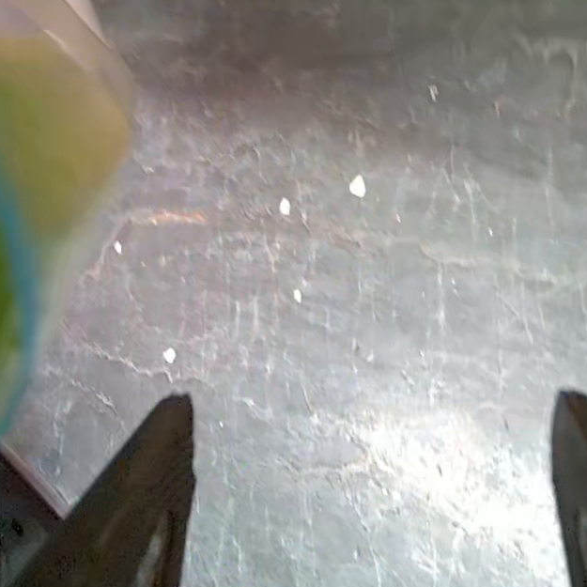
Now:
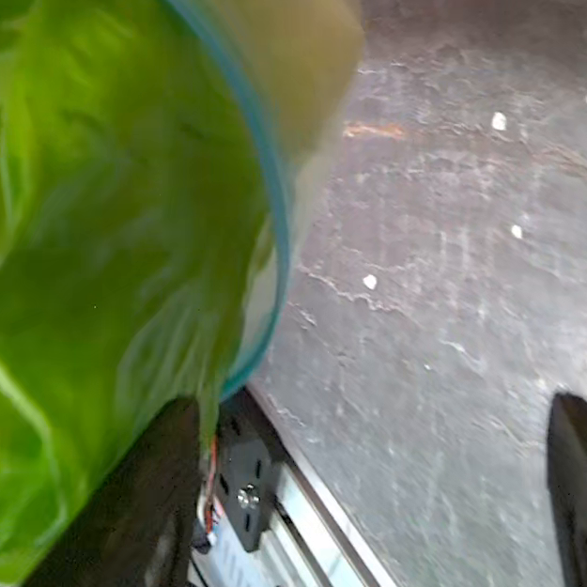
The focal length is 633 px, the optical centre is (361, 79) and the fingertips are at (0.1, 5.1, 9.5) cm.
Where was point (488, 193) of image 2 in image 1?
[275, 266]
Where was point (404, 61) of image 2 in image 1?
[206, 156]
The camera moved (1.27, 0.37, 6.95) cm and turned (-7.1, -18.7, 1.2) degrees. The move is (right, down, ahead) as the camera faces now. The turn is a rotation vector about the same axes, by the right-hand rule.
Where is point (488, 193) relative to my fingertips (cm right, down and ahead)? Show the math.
Same point in image 1: (275, 266)
Lens distortion: small
Corrected for the turn = (275, 266) rotated by (7.1, 18.7, -1.2) degrees = (486, 184)
Parallax in y = 184 − 193 = -9 px, too small to triangulate
Estimated depth ≈ 27.7 cm
Right of the camera ≈ 5.6 cm
Down from the camera ≈ 4.7 cm
From the fingertips = (right, down, depth) − fingertips = (5.6, 4.7, 27.7) − (0.1, 5.1, 9.5) = (5.5, -0.4, 18.2) cm
Is that point where the fingertips would close? no
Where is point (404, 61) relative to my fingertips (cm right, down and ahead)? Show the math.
Same point in image 1: (206, 156)
Lens distortion: small, but non-square pixels can throw off triangulation
Estimated depth ≈ 32.8 cm
Right of the camera = (x − centre x) × depth / focal length = (404 − 361) × 32.8 / 633 = 2.2 cm
Down from the camera = (y − centre y) × depth / focal length = (61 − 79) × 32.8 / 633 = -0.9 cm
From the fingertips = (right, down, depth) − fingertips = (2.2, -0.9, 32.8) − (0.1, 5.1, 9.5) = (2.1, -6.0, 23.3) cm
Is that point where the fingertips would close? no
